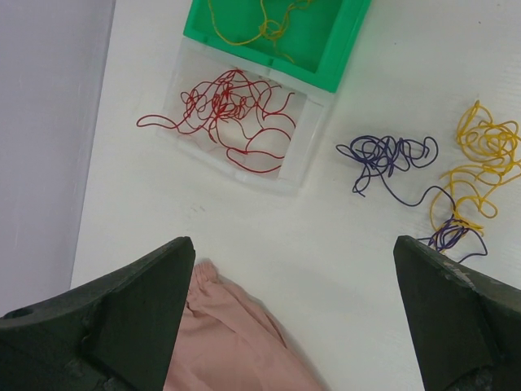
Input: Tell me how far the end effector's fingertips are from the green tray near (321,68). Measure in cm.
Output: Approx. 26.7 centimetres.
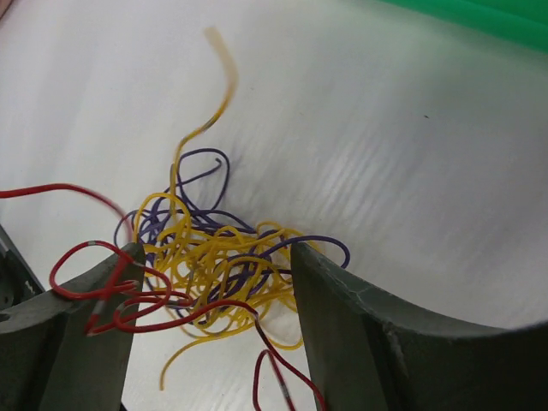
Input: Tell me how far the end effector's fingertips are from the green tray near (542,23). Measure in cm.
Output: Approx. 12.7 centimetres.
